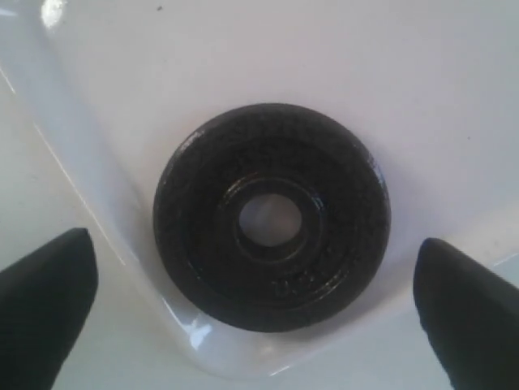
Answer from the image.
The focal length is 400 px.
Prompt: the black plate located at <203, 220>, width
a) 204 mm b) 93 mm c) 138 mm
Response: b

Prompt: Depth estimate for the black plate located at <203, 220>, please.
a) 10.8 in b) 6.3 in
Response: b

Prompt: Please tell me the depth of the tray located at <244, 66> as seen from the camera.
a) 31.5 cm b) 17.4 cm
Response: b

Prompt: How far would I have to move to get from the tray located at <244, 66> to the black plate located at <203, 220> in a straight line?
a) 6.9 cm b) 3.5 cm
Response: a

